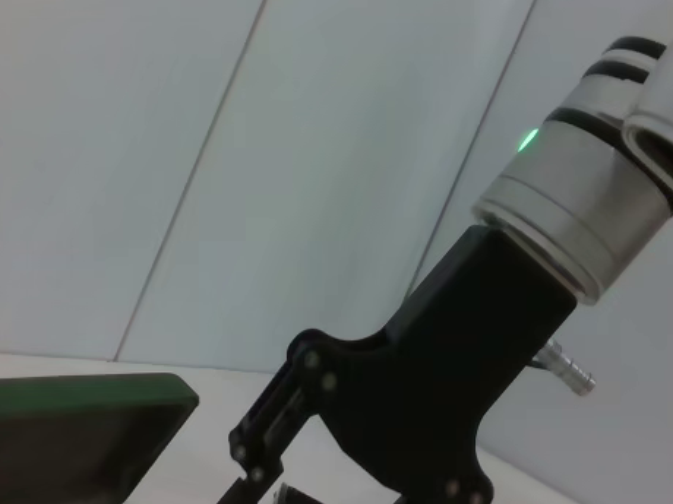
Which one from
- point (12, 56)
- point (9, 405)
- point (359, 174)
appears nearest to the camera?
point (9, 405)

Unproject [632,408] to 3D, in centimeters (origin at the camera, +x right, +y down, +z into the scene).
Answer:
(26.3, 13.9, 82.4)

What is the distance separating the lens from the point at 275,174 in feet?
2.280

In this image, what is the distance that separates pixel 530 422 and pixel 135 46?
1.763 feet

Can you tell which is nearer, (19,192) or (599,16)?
(19,192)

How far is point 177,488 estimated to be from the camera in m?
0.463

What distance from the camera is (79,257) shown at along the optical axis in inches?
22.23

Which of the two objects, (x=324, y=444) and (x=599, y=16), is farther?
(x=599, y=16)

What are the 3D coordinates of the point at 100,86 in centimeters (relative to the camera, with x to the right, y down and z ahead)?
(-14.2, -9.9, 52.6)

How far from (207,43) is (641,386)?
0.501 metres

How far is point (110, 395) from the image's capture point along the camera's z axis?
0.314 m

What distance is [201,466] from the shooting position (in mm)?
504

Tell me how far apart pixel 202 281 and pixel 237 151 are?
104 mm

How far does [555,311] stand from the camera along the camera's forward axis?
0.306 m

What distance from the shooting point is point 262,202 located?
0.697 meters

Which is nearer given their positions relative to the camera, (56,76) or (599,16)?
(56,76)

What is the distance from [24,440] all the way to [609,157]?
21.0cm

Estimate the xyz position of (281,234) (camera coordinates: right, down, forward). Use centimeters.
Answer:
(-4.5, -1.4, 73.3)

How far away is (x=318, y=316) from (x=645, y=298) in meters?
0.295

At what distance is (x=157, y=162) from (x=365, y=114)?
234 mm

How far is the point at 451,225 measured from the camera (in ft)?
3.068

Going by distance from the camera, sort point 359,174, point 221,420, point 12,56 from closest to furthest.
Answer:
point 12,56
point 221,420
point 359,174

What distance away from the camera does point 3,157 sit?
0.492m
